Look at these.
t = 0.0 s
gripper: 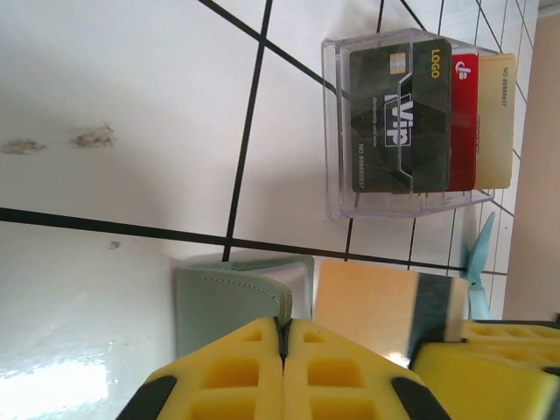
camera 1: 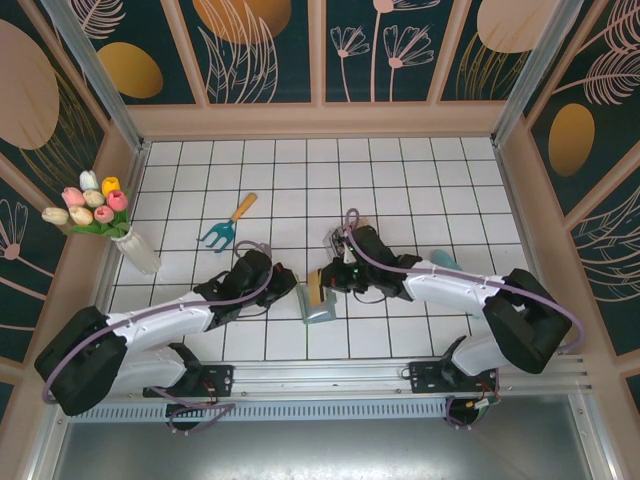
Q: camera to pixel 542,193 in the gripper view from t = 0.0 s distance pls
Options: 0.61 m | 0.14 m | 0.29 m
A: 0.61 m
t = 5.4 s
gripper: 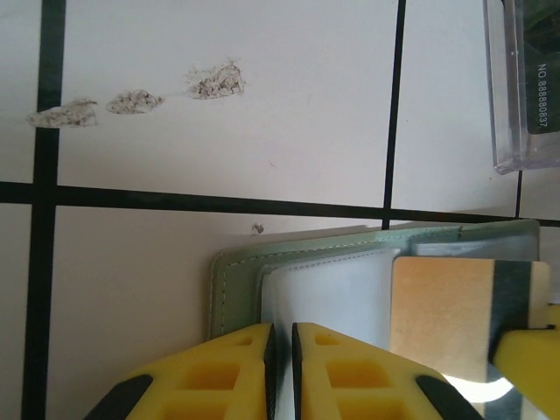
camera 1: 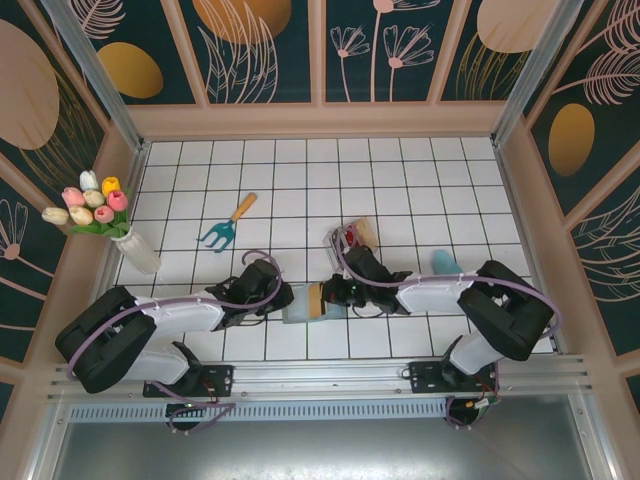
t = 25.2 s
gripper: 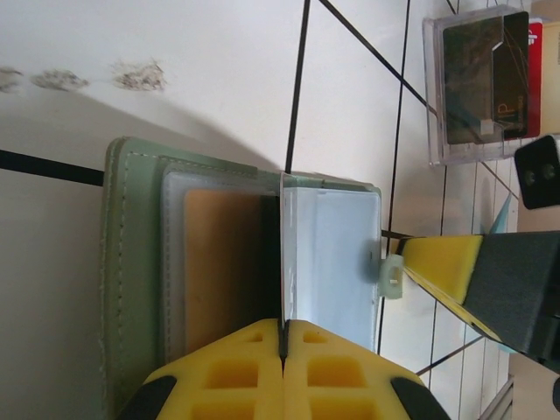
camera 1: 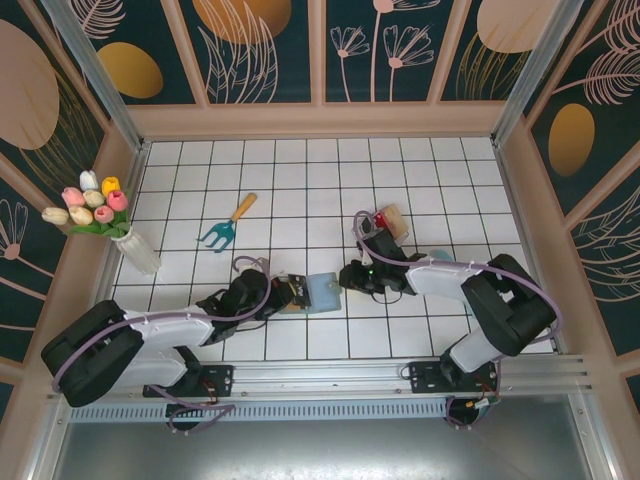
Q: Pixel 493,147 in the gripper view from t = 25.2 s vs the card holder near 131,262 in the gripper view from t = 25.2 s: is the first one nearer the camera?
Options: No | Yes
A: No
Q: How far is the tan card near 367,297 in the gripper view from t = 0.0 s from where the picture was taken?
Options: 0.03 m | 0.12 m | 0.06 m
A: 0.12 m
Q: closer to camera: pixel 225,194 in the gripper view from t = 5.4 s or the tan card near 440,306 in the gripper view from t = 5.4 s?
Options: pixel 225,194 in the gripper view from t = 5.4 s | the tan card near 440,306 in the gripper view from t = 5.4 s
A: pixel 225,194 in the gripper view from t = 5.4 s
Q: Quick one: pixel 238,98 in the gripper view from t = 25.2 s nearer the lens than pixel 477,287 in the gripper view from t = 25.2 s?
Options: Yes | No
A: Yes
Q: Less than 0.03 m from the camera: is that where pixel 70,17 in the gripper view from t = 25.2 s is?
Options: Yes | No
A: No
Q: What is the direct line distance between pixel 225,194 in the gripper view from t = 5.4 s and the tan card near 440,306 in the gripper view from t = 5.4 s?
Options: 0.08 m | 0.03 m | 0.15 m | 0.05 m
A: 0.08 m
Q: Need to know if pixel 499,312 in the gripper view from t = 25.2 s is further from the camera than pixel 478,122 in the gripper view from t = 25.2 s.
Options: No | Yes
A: No
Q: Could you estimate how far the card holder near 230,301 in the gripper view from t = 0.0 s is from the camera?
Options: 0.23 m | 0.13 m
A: 0.13 m
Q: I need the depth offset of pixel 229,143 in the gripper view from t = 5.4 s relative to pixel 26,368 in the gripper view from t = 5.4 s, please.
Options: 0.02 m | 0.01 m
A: 0.02 m
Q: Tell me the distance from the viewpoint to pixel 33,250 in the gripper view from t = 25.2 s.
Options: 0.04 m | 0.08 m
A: 0.08 m
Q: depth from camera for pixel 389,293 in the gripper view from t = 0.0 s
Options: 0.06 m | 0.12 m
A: 0.12 m
